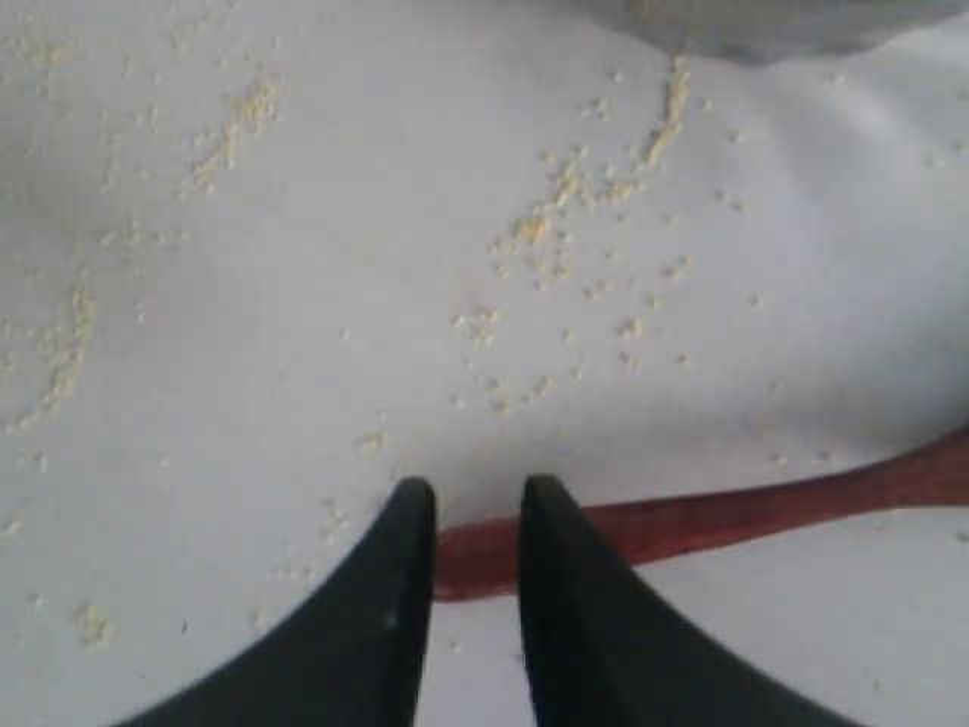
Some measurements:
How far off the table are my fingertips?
2.2 inches
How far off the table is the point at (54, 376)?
0.0 inches
